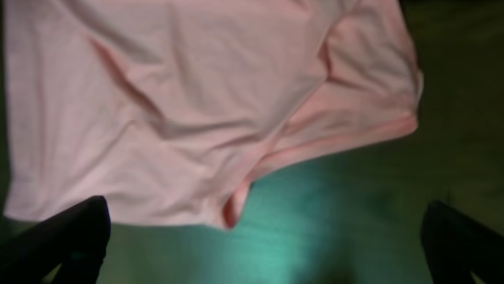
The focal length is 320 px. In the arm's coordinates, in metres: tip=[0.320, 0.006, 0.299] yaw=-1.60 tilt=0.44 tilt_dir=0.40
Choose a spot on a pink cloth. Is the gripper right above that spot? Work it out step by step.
Pink cloth: at (211, 54)
Where the gripper would land: (313, 128)
Gap right in the image ≈ -0.137 m
Gap up in the image ≈ 0.095 m
Image right, in the arm's axes = (cos(yaw), sin(yaw)) = (cos(-1.60), sin(-1.60)) = (-0.029, -1.000)
Image up, in the arm's axes = (-sin(yaw), cos(yaw)) = (1.000, -0.029)
Move = gap right * image right + gap up * image up = -0.137 * (-0.029, -1.000) + 0.095 * (1.000, -0.029) = (0.099, 0.134) m
Goal = tip + move = (0.320, 0.006) + (0.099, 0.134) = (0.419, 0.140) m
Distance to move = sqrt(0.099^2 + 0.134^2) = 0.167 m
Lined up (within 0.02 m)? 0.167 >= 0.02, so no
